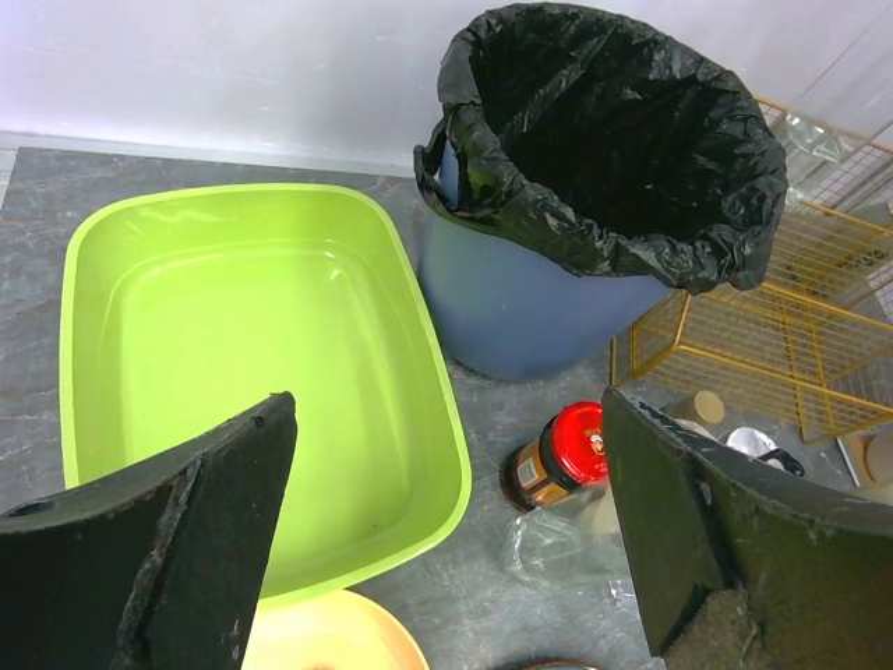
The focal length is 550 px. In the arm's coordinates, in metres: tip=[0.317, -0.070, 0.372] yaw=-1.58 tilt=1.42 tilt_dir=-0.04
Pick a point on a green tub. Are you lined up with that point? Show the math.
Green tub: pixel (215, 299)
Where the gripper would land if lowered straight down: (356, 566)
Offset right in the image ≈ -0.152 m
Offset up in the image ≈ 0.245 m
Image right, in the arm's axes = (cos(yaw), sin(yaw)) = (cos(-1.58), sin(-1.58)) = (-0.009, -1.000)
Image up, in the arm's axes = (-sin(yaw), cos(yaw)) = (1.000, -0.009)
Move = offset right × image right + offset up × image up = -0.152 × (-0.009, -1.000) + 0.245 × (1.000, -0.009) = (0.246, 0.150) m
New position = tip + move = (0.317, -0.070) + (0.246, 0.150) = (0.563, 0.080) m
Distance to move = √(0.246² + 0.150²) = 0.288 m
Lined up (within 0.02 m)? 0.288 ≥ 0.02, so no
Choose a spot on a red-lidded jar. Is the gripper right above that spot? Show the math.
Red-lidded jar: pixel (563, 461)
Where the gripper would land if lowered straight down: (356, 566)
Offset right in the image ≈ 0.140 m
Offset up in the image ≈ 0.069 m
Image right, in the arm's axes = (cos(yaw), sin(yaw)) = (cos(-1.58), sin(-1.58)) = (-0.009, -1.000)
Image up, in the arm's axes = (-sin(yaw), cos(yaw)) = (1.000, -0.009)
Move = offset right × image right + offset up × image up = 0.140 × (-0.009, -1.000) + 0.069 × (1.000, -0.009) = (0.068, -0.141) m
New position = tip + move = (0.317, -0.070) + (0.068, -0.141) = (0.385, -0.211) m
Distance to move = √(0.068² + (-0.141)²) = 0.157 m
Lined up (within 0.02 m)? 0.157 ≥ 0.02, so no
